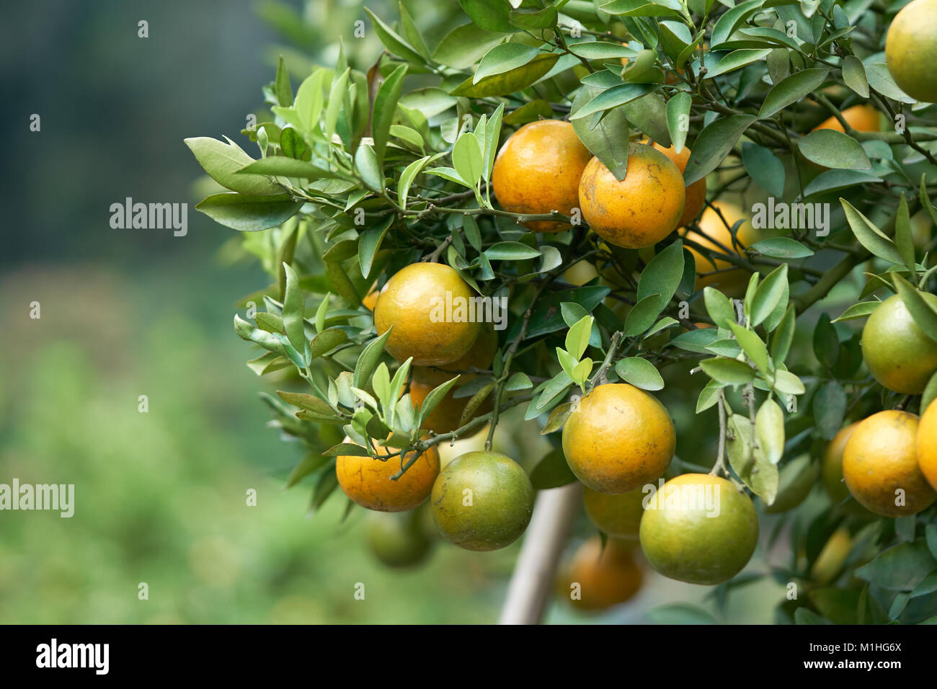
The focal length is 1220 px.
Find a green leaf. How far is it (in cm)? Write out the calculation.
Position in the image: (508, 78)
Edges: (453, 95), (558, 58)
Apparent size = sqrt((558 - 453)^2 + (95 - 58)^2) = 111 px
Physical size ≈ 6.4 cm
Distance from the camera = focal length * physical size / apparent size = 1220 * 6.4 / 111 = 70.3 cm
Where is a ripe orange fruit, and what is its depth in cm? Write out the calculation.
Position in the image: (699, 530)
Edges: (640, 532), (757, 527)
Apparent size = sqrt((757 - 640)^2 + (532 - 527)^2) = 117 px
Physical size ≈ 6.2 cm
Distance from the camera = focal length * physical size / apparent size = 1220 * 6.2 / 117 = 64.6 cm
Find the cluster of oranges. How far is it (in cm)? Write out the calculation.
Position in the image: (593, 186)
Edges: (496, 165), (702, 208)
Apparent size = sqrt((702 - 496)^2 + (208 - 165)^2) = 210 px
Physical size ≈ 12.0 cm
Distance from the camera = focal length * physical size / apparent size = 1220 * 12.0 / 210 = 69.7 cm
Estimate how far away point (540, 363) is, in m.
0.800
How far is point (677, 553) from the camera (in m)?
0.649
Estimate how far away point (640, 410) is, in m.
0.667
